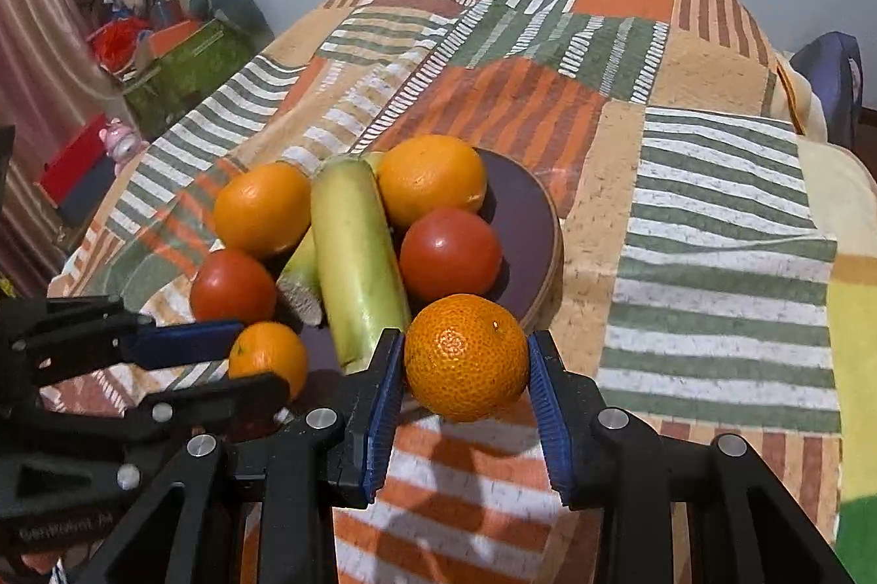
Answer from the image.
Q1. Does the orange at (465,347) measure less than 8 cm from side to side?
A1. Yes.

Q2. Say how far the dark round plate at (519,211) is from the orange at (465,347).
A2. About 12.6 cm.

